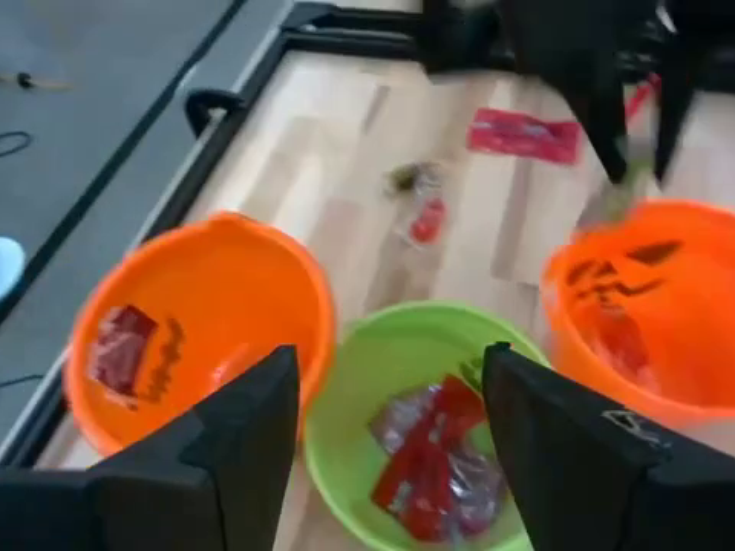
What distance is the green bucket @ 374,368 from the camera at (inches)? Roughly 13.8in.
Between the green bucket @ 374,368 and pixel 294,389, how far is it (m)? Roughly 0.258m.
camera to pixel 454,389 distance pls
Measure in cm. Roughly 36.4cm.
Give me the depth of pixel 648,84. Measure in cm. Roughly 54.4cm.
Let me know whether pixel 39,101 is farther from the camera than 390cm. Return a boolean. False
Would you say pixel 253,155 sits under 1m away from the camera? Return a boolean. True
